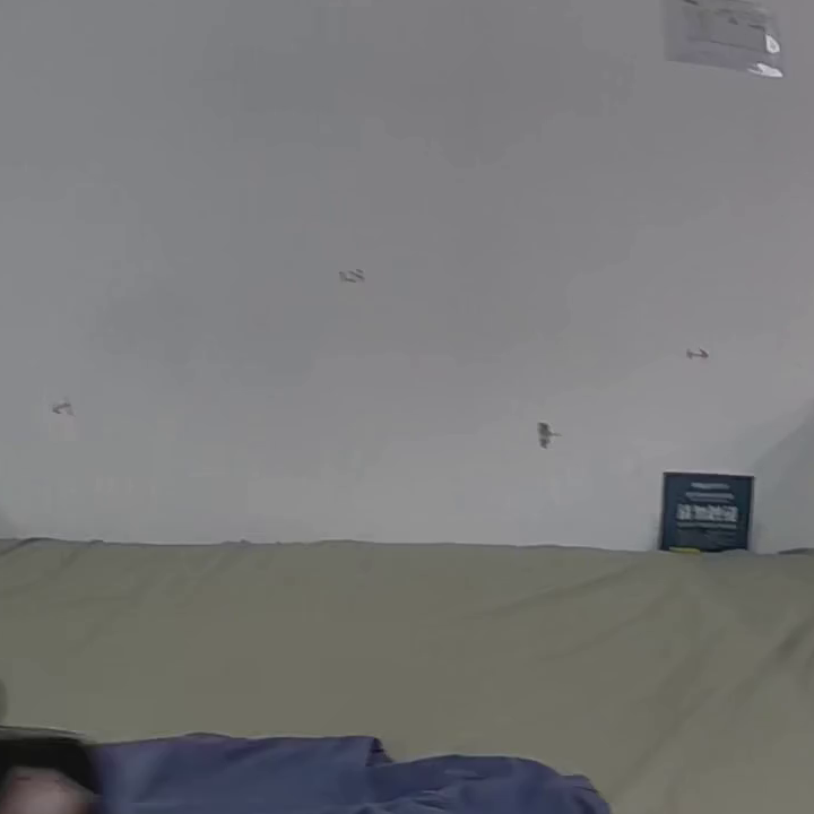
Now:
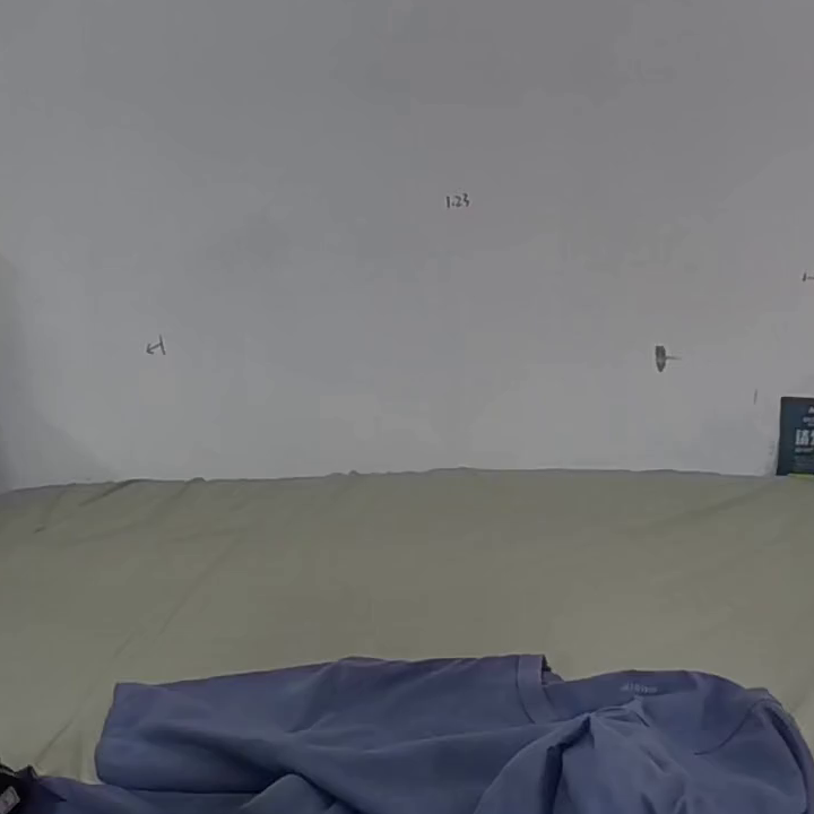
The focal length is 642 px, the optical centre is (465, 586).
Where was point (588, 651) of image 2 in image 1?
[422, 735]
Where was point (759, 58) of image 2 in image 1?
[657, 137]
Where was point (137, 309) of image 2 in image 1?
[47, 367]
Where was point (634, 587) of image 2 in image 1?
[484, 667]
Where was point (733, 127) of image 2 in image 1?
[626, 206]
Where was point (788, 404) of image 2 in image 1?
[671, 479]
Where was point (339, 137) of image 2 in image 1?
[245, 208]
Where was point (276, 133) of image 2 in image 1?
[186, 202]
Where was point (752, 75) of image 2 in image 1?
[649, 154]
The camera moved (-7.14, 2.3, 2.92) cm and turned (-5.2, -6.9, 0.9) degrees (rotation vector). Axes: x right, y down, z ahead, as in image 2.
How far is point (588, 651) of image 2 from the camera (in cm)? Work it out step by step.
Match in image 1: (422, 735)
Lens distortion: small
With the camera's turn undone = (422, 735) rotated by (5.2, 6.9, -0.9) degrees = (501, 675)
Shift in x = 501 - 588 = -87 px
Pixels from centre = 501 - 465 = 36 px
Depth = (focal length × move right - pixels from centre × move ahead) / shift = (642 × (-7.14) - 36 × 2.92) / (-87) = (-4583.88 - 105.12) / (-87) = -4689 / (-87) = 53.9 cm
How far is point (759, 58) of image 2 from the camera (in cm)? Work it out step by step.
Match in image 1: (657, 137)
Lens distortion: too large to triangulate
Depth ≈ 77.9 cm
